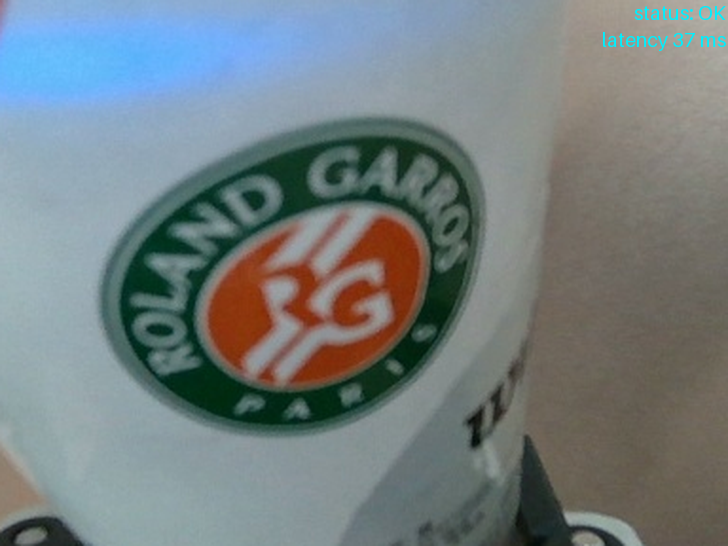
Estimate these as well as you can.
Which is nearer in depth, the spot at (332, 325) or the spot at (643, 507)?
the spot at (332, 325)

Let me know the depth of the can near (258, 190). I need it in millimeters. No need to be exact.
57 mm

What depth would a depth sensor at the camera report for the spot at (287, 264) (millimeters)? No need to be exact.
62 mm

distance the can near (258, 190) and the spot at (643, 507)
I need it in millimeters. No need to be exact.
163 mm

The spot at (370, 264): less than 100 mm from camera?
yes

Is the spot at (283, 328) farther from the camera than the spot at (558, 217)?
no

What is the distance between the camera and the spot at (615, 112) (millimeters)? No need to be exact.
280 mm

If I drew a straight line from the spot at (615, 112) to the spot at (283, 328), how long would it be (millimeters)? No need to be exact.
249 mm

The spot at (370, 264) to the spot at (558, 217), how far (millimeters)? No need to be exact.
195 mm

